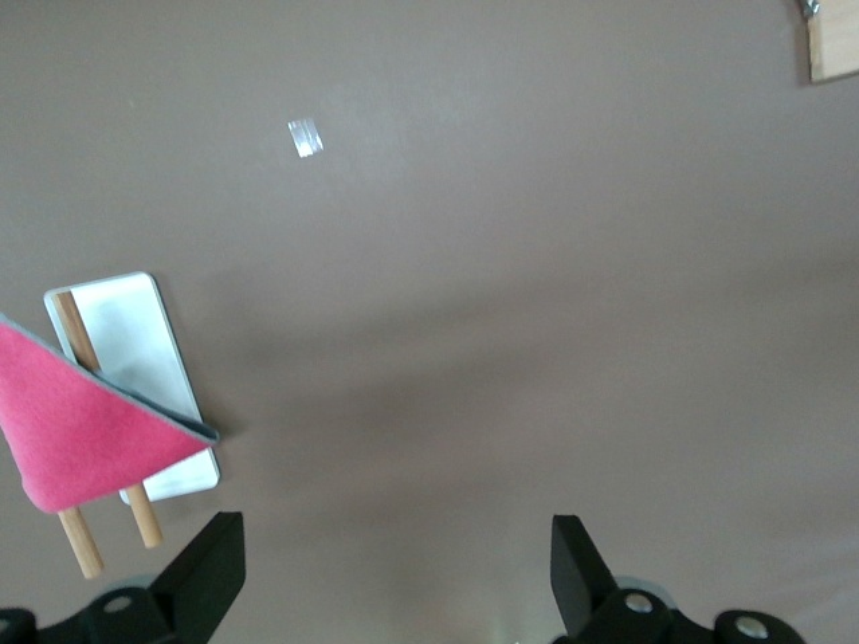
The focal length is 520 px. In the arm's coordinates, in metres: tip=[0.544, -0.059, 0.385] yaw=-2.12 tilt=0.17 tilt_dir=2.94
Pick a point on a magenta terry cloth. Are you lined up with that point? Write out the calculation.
Magenta terry cloth: at (85, 442)
Where the gripper would land: (401, 295)
Gap right in the image ~ -0.263 m
Gap up in the image ~ -0.089 m
Image right, in the arm's axes = (cos(yaw), sin(yaw)) = (cos(-2.12), sin(-2.12)) = (-0.522, -0.853)
Image up, in the arm's axes = (-sin(yaw), cos(yaw)) = (0.853, -0.522)
Move = gap right * image right + gap up * image up = -0.263 * (-0.522, -0.853) + (-0.089) * (0.853, -0.522) = (0.061, 0.271) m
Goal = tip + move = (0.544, -0.059) + (0.061, 0.271) = (0.605, 0.212) m
Length of the move = sqrt(0.061**2 + 0.271**2) = 0.278 m
Lined up (within 0.02 m)? 0.278 >= 0.02, so no
